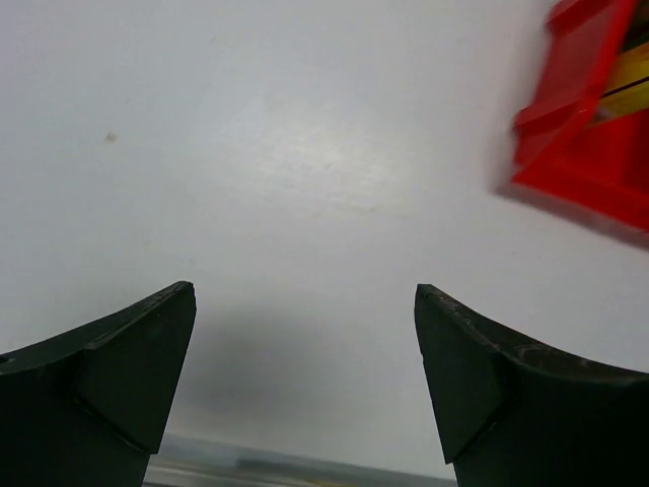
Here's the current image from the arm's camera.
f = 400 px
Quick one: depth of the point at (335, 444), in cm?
31.6 cm.
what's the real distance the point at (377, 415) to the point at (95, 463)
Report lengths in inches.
10.6 in.
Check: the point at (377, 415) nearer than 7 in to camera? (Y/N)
N.
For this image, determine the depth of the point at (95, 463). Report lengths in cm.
8.6 cm.
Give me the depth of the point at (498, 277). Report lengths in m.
0.328 m.
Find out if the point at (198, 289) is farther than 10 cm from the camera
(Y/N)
Y.
